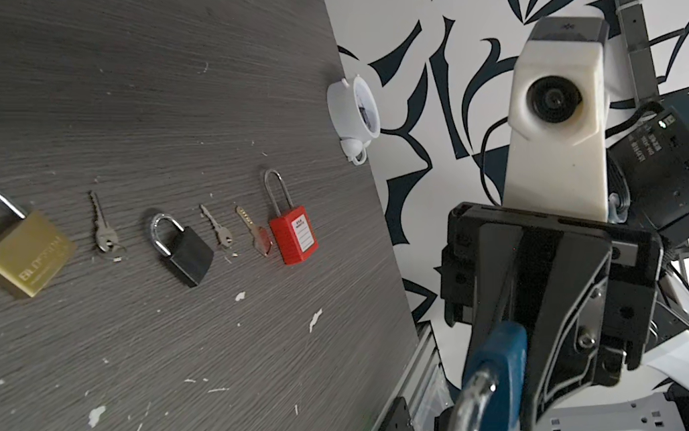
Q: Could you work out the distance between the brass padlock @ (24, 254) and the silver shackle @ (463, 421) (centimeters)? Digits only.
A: 25.2
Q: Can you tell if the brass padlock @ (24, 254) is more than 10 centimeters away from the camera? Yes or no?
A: yes
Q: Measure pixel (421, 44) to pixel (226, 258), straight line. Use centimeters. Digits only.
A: 50.5
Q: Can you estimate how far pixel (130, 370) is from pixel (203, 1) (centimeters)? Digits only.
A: 31.0
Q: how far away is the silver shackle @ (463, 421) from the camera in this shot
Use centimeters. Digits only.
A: 9.0
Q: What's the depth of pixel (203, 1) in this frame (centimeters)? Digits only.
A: 45.9
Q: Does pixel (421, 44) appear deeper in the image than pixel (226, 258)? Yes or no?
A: yes
